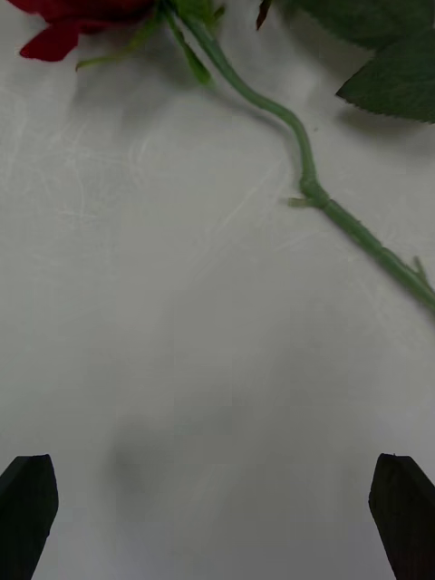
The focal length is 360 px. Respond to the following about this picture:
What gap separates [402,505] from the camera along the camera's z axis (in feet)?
0.29

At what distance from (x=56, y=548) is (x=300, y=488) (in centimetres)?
10.9

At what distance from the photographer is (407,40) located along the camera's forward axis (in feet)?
0.43

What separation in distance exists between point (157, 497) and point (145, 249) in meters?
0.11

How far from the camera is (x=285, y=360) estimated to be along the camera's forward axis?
15.4 cm

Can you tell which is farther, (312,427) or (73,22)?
(312,427)

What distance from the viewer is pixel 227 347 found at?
152mm

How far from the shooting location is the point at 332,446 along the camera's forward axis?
15.9 cm

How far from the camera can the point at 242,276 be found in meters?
0.15

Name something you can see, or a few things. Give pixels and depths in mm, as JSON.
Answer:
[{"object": "red bloom", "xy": [73, 23], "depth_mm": 115}, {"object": "green stem", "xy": [309, 182], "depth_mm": 148}]

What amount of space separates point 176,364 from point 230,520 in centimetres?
7.6

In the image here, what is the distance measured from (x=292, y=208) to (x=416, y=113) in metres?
0.06

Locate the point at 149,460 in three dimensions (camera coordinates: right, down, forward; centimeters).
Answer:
(-2.9, 7.4, 15.2)

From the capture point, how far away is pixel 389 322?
0.16m

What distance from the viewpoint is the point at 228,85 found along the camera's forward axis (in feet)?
0.47

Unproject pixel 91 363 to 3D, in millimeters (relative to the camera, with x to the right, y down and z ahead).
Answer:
(-52, 31, 147)

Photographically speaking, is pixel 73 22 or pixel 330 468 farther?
pixel 330 468

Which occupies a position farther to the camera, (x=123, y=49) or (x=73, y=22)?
(x=123, y=49)
